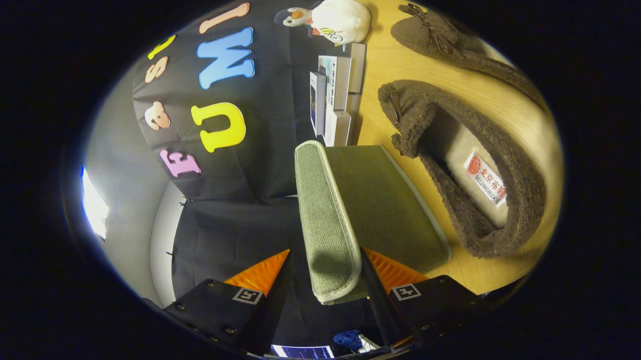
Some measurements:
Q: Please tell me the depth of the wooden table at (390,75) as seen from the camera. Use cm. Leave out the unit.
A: 21.3
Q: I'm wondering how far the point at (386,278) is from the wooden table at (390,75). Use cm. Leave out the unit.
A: 33.4
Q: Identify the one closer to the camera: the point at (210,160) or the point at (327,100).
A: point at (327,100)
